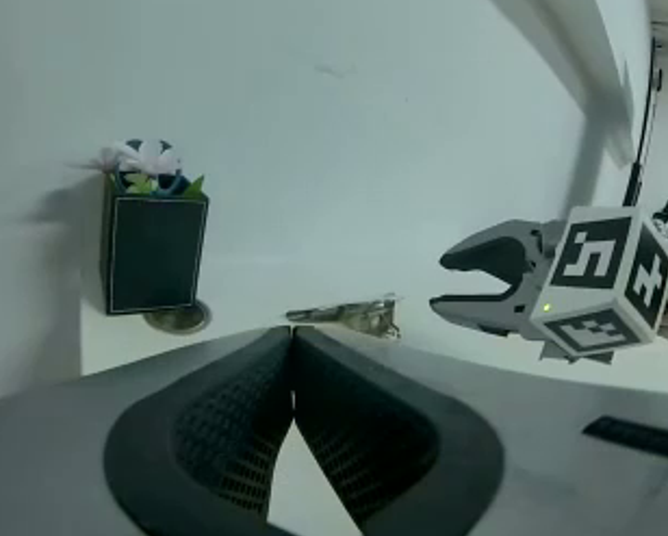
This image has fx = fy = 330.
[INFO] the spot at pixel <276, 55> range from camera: 34.2 centimeters.
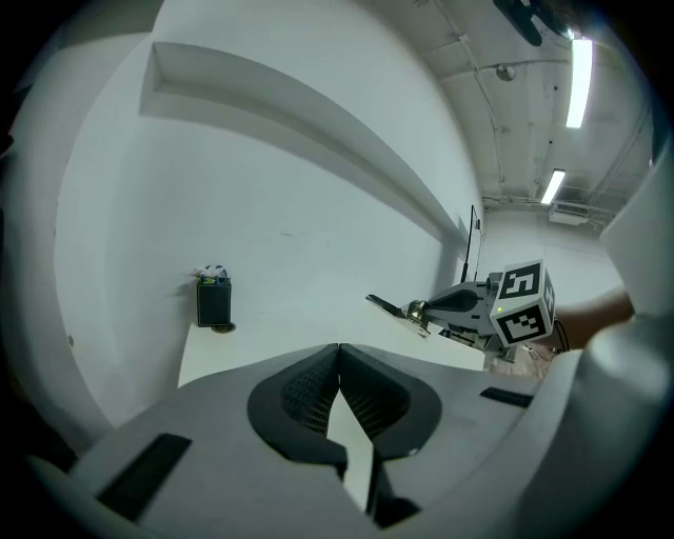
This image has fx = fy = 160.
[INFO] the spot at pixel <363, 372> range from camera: 8.0 centimeters.
